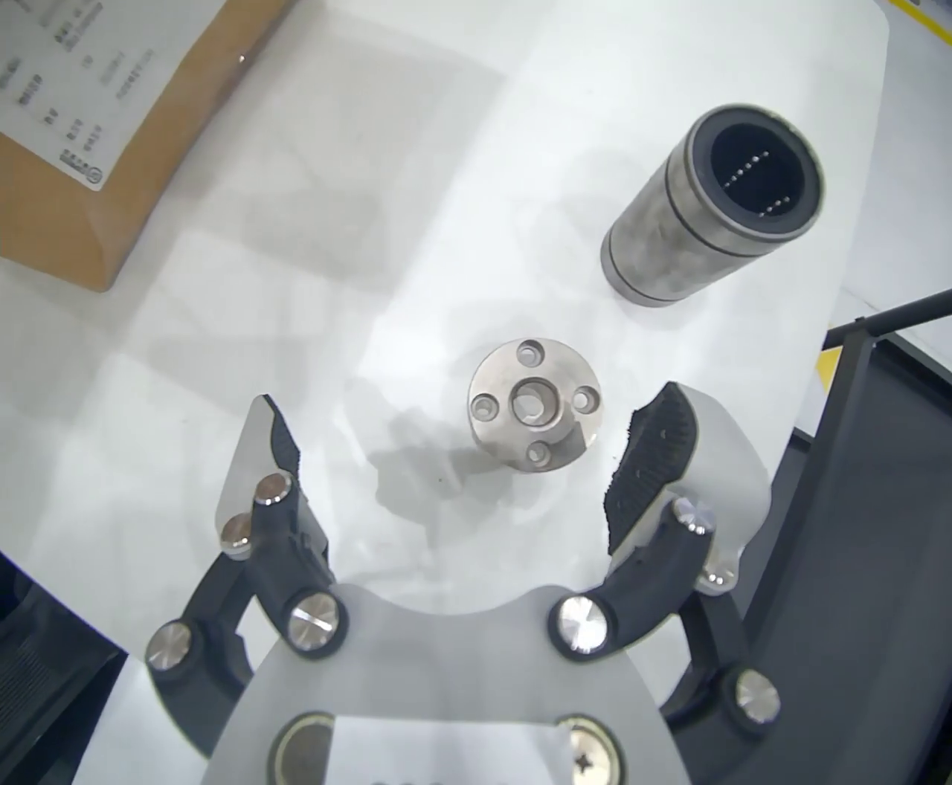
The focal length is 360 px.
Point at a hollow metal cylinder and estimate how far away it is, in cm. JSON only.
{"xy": [738, 189], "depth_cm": 13.2}
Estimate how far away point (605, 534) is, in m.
0.162
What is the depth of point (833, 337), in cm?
42.8
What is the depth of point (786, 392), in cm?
16.9
